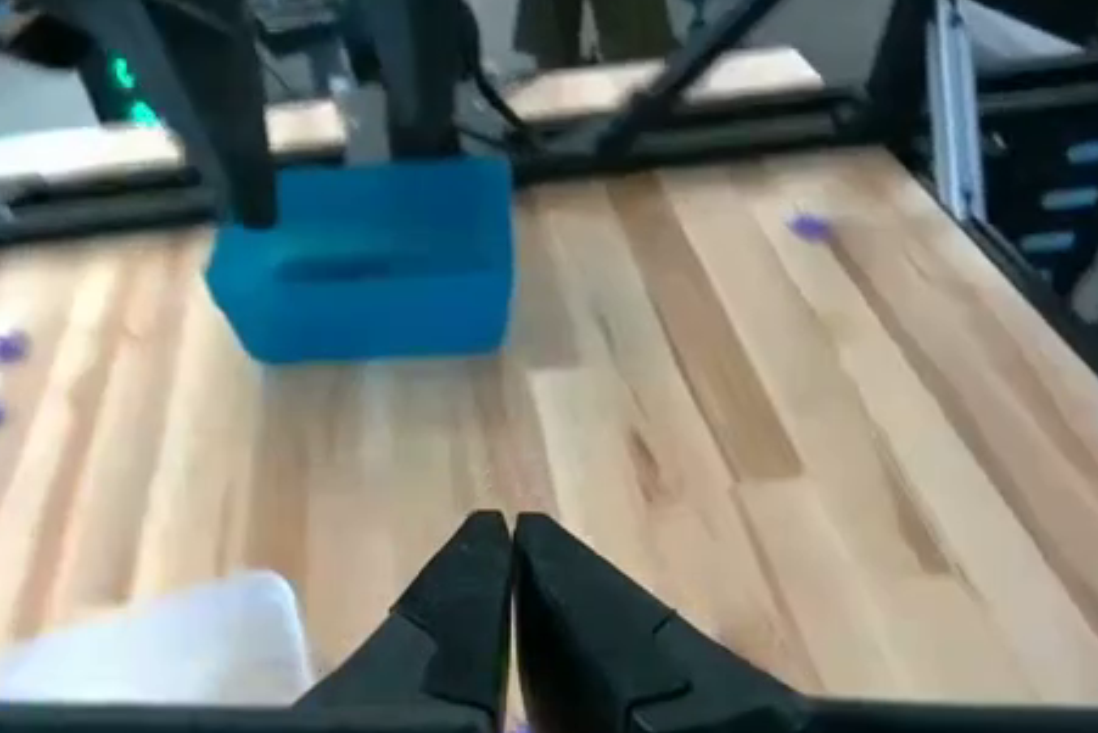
**will need to grip the teal bin at (393, 254), how wide is it
Report lengths in cm.**
Around 18.4 cm.

